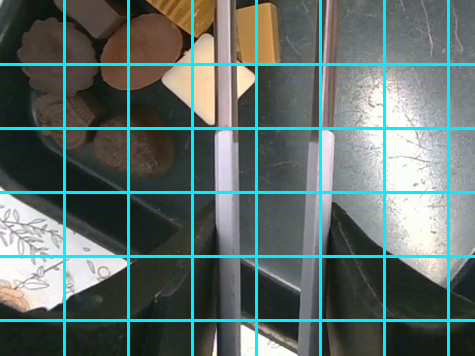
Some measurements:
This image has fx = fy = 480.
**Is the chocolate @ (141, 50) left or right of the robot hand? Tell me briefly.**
Hmm, left.

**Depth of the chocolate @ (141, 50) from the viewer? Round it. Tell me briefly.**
Close to 19 centimeters.

